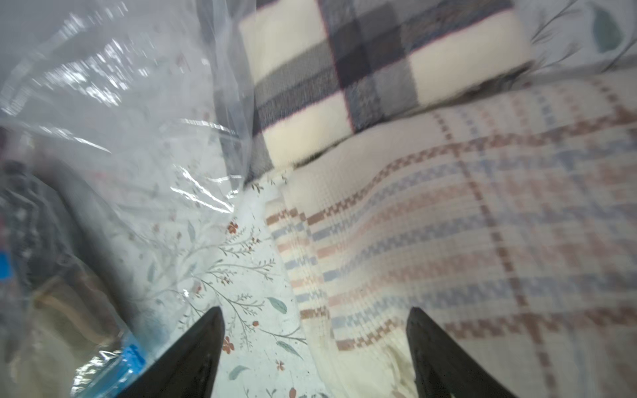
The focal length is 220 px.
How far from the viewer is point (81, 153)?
0.407m

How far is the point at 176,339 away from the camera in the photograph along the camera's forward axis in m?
0.285

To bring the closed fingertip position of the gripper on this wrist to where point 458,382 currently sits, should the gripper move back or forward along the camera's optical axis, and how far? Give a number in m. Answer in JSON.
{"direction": "back", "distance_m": 0.031}

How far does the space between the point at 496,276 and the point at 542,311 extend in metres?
0.020

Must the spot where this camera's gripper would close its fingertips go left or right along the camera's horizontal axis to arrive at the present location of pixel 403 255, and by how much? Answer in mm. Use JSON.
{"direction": "right", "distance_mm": 50}

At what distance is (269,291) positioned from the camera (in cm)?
23.5

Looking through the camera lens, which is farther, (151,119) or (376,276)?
(151,119)

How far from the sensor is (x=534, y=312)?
0.323 ft

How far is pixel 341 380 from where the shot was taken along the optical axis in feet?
0.523

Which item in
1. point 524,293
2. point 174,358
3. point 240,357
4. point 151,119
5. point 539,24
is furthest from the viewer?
point 151,119

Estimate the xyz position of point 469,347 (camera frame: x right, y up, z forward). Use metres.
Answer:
(0.070, -0.065, 0.101)

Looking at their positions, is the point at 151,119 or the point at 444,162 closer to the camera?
the point at 444,162

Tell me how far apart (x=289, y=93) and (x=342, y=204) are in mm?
115

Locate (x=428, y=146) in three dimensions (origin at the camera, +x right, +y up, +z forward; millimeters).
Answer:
(72, 30, 143)

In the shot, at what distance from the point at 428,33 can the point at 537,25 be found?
0.261 ft

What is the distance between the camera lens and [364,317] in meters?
0.140

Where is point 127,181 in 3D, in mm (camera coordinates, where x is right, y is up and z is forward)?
(-291, 20, 344)

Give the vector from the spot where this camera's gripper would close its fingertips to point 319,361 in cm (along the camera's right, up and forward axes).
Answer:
(0.3, -7.5, 8.5)

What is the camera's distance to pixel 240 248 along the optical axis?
0.831ft

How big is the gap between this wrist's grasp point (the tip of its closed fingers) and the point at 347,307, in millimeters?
63

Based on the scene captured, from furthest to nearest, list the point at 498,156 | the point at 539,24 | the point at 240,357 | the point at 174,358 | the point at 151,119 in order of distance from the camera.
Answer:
the point at 151,119
the point at 240,357
the point at 539,24
the point at 498,156
the point at 174,358

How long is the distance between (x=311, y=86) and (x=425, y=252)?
159 millimetres

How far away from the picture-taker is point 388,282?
0.129m

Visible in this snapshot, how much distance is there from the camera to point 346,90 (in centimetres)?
18.8

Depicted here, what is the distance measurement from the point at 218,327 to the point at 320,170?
4.83 inches

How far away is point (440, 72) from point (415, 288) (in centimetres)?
13.8

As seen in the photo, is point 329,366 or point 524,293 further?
point 329,366
